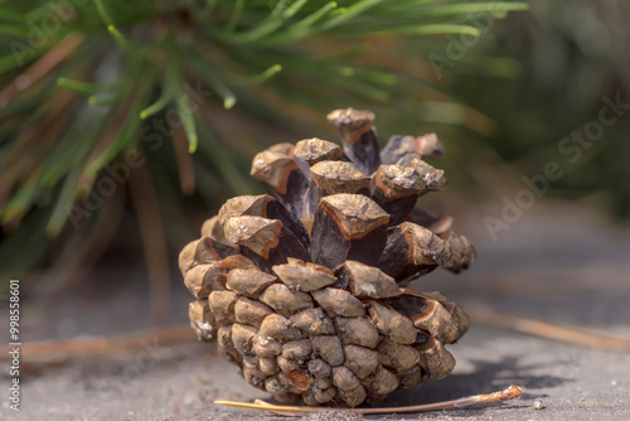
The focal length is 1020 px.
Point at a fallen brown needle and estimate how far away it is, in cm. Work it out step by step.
Location: (393, 410)
Edge pixels: (214, 402), (519, 395)
Size in the image = √((519 - 214)² + (402 - 395)²) = 305 px
Actual size ≈ 5.2 cm
Depth = focal length · actual size / size in the image = 1020 · 5.2 / 305 = 17.4 cm
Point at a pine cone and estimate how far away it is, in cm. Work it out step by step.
Location: (330, 270)
Edge pixels: (267, 391), (401, 136)
Size in the image = √((401 - 267)² + (391 - 136)²) = 288 px
Actual size ≈ 5.0 cm
Depth = focal length · actual size / size in the image = 1020 · 5.0 / 288 = 17.7 cm
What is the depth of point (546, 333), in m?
0.231
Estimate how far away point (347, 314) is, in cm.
17.0
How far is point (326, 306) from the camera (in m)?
0.170
